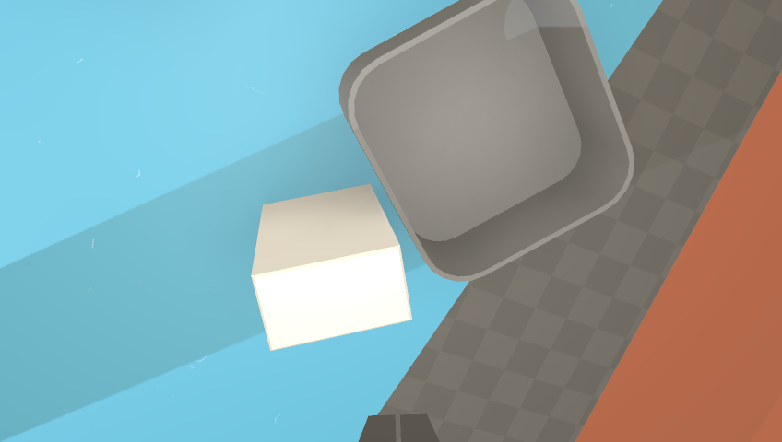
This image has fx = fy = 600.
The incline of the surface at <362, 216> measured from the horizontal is 90°.
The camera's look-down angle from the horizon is 70°.
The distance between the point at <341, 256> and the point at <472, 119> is 4.0 inches.
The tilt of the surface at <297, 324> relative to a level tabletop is 0°.
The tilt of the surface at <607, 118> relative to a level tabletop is 90°.
